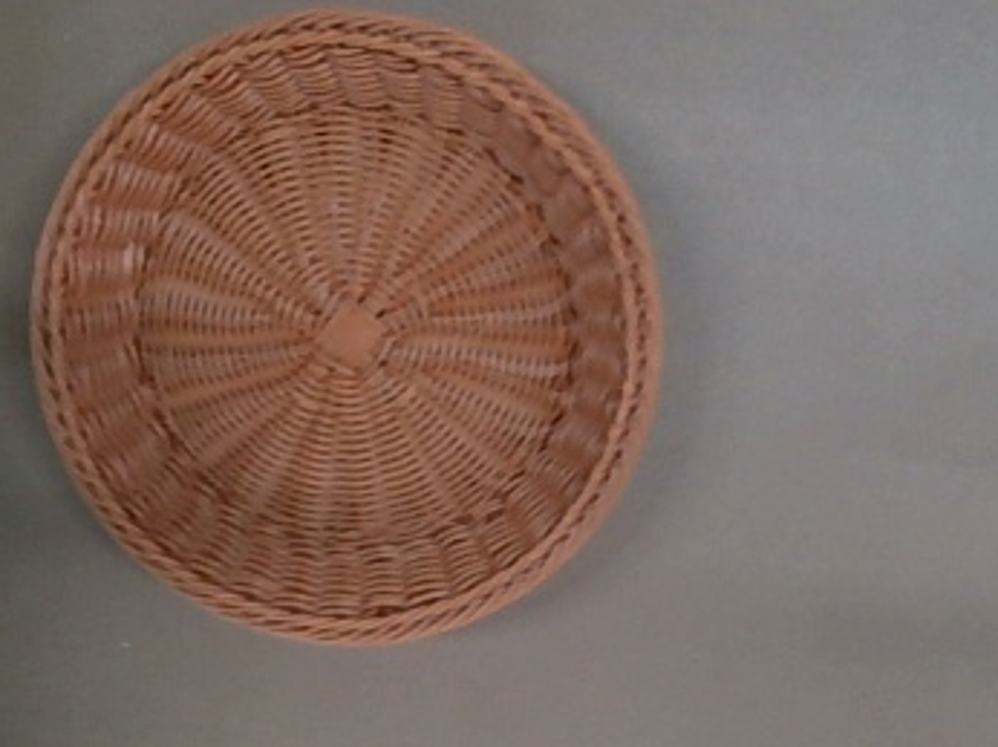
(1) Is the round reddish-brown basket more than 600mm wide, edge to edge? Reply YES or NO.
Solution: NO.
